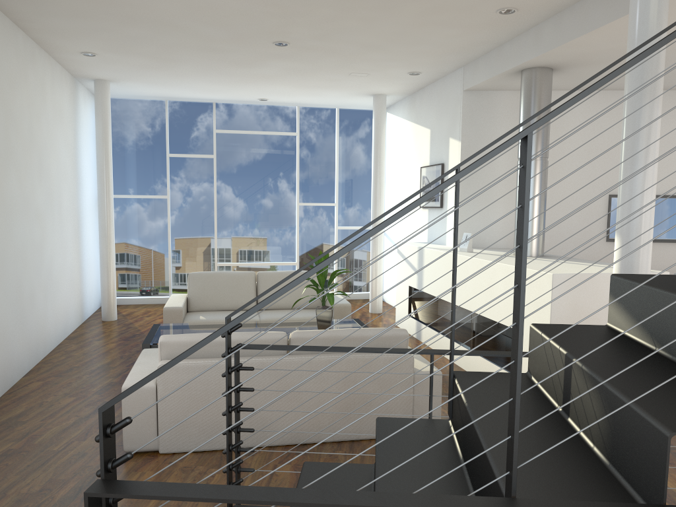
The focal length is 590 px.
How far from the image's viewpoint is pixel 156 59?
489 centimetres

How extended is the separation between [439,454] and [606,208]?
4097 mm

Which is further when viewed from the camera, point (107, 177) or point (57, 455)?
point (107, 177)

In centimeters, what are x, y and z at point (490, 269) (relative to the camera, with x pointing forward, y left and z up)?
(392, -102, 0)

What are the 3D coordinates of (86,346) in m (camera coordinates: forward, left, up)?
(4.91, 2.11, -0.66)

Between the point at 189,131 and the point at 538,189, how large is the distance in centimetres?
435

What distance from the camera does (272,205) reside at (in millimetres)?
7268

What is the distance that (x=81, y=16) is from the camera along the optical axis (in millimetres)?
3789

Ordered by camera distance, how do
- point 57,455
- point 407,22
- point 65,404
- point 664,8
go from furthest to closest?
point 407,22 → point 65,404 → point 57,455 → point 664,8

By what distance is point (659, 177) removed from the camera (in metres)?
5.01

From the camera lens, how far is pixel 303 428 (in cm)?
294

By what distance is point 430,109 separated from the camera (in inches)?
228

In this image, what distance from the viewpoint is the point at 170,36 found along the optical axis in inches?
167

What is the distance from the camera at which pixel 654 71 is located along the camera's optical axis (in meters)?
2.41

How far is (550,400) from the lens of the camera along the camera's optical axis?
164 centimetres

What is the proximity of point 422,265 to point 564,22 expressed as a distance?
228cm

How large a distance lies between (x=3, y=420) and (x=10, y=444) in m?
0.40

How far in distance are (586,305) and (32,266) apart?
3773 millimetres

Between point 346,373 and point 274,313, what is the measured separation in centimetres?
238

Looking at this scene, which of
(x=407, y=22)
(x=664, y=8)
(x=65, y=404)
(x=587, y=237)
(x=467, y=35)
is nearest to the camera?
(x=664, y=8)

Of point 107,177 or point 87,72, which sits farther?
point 107,177

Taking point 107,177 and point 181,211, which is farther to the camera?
point 181,211

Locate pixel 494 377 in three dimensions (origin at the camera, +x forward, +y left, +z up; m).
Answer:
(1.86, -0.50, -0.35)
